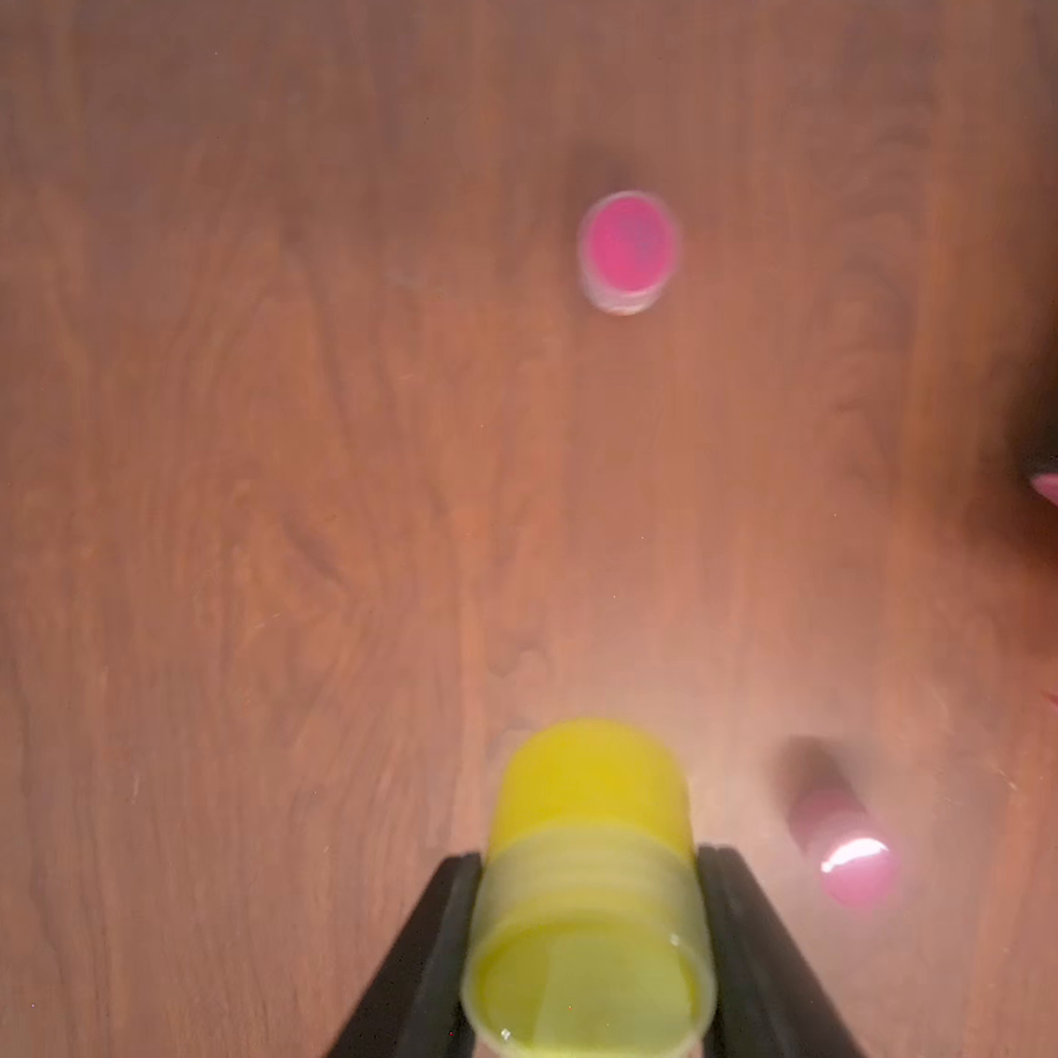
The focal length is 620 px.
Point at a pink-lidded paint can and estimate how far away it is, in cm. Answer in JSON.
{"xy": [627, 225], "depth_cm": 21.3}
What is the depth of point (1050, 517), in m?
0.268
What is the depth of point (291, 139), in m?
0.242
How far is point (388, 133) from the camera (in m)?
0.242
